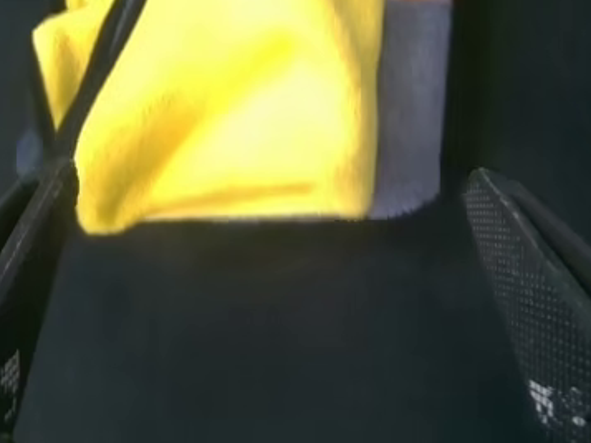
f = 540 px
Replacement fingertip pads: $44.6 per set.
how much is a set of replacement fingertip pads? $44.6 per set
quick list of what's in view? A yellow cloth, a piece of grey fabric beside it, a dark surface and two black gripper fingers.
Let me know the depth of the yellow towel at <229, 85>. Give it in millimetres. 201
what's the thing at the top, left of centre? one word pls Cloth
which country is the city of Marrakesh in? Marrakesh is in Morocco.
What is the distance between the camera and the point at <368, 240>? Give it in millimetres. 274
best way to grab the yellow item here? Pinch a fold or edge of it between the fingers and lift slowly so it doesn't drag the grey piece along.
